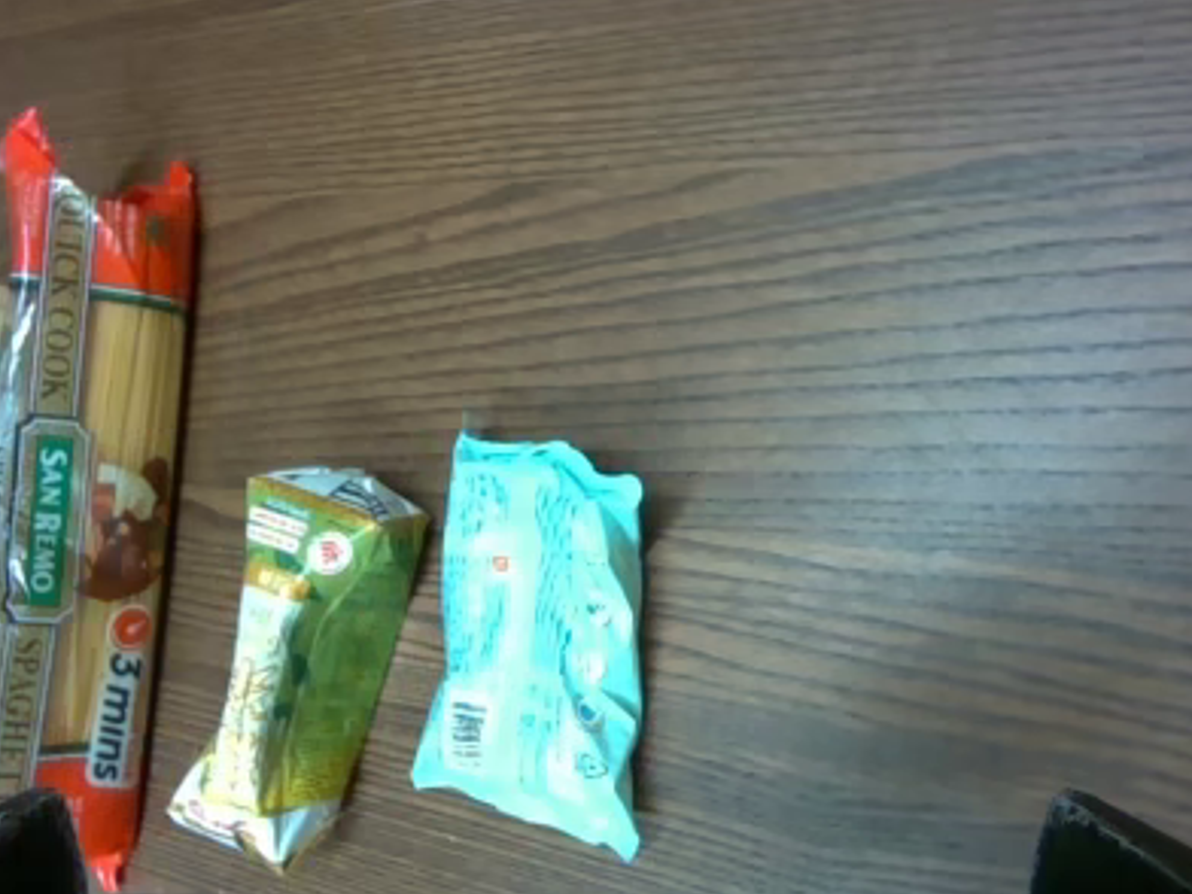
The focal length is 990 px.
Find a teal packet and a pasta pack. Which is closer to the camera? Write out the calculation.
Teal packet: at (536, 706), depth ≈ 31.5 cm
Pasta pack: at (56, 354), depth ≈ 37.7 cm
Depths: 31.5 < 37.7
Closer: teal packet
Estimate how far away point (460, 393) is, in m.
0.36
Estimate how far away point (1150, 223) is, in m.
0.28
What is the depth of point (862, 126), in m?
0.31
